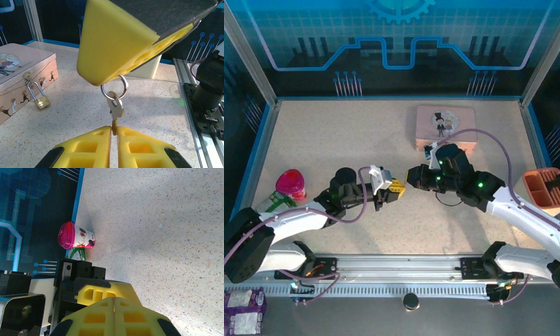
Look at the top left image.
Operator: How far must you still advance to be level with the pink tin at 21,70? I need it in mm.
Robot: 229 mm more.
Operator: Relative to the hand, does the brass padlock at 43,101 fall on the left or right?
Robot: Left, I think.
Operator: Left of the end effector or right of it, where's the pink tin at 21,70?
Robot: I'm going with left.
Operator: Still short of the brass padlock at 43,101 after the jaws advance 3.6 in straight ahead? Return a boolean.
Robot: true
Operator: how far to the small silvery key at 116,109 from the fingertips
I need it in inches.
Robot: 1.0 in in a straight line.
